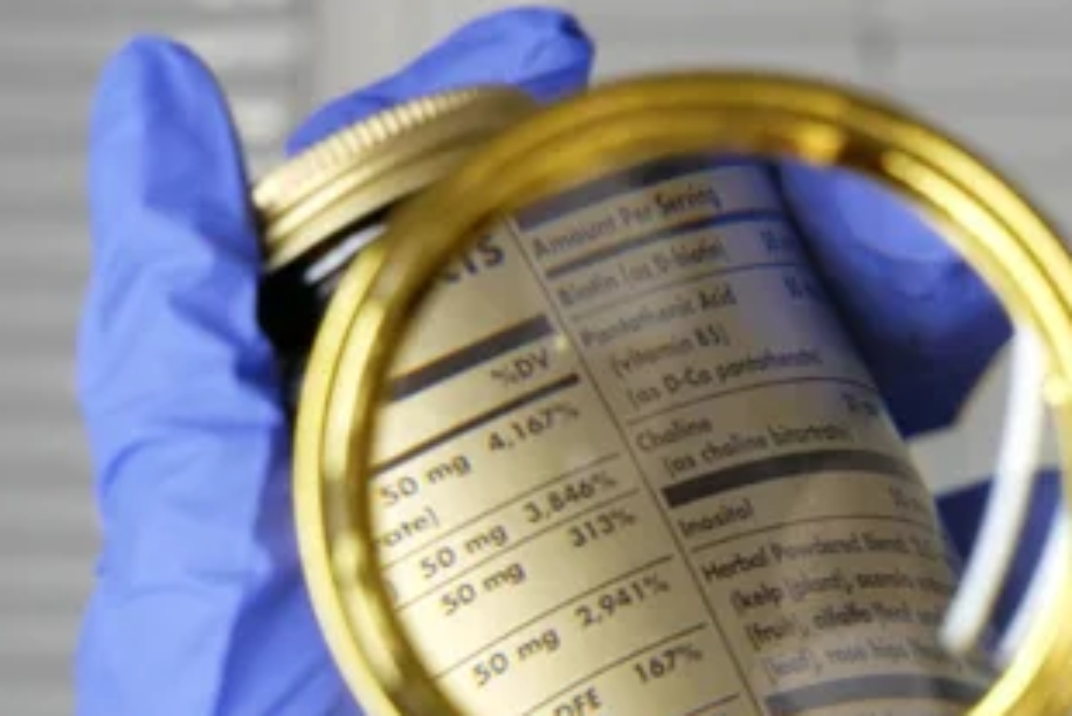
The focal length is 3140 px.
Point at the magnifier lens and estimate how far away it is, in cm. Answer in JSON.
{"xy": [710, 489], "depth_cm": 36.6}
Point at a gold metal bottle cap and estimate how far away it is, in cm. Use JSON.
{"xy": [375, 164], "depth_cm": 37.3}
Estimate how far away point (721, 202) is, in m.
0.380
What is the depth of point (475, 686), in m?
0.356
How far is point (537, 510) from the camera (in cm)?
36.1
